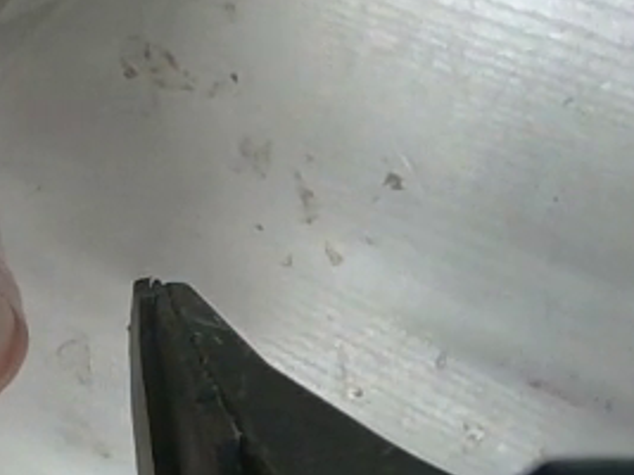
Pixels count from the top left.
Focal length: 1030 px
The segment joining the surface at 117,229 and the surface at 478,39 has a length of 10 cm.
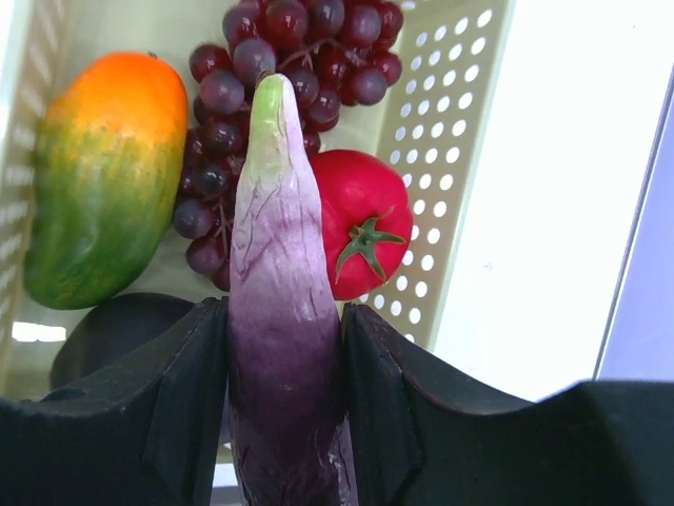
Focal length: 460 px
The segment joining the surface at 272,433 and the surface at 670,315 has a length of 52 cm.
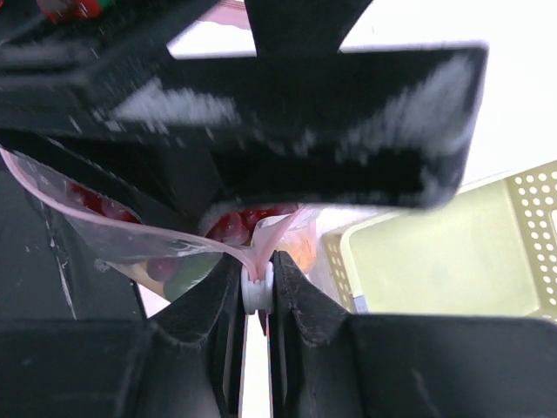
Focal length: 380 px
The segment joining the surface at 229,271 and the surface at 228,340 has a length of 3 cm.
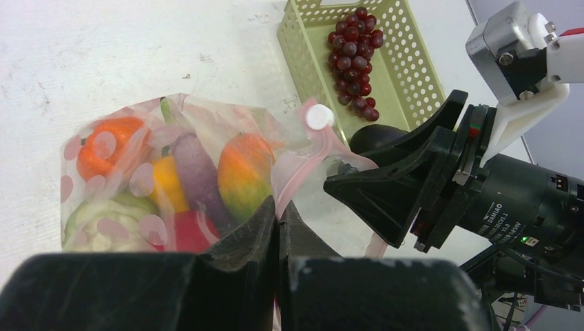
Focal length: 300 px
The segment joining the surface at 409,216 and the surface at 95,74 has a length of 39 cm.
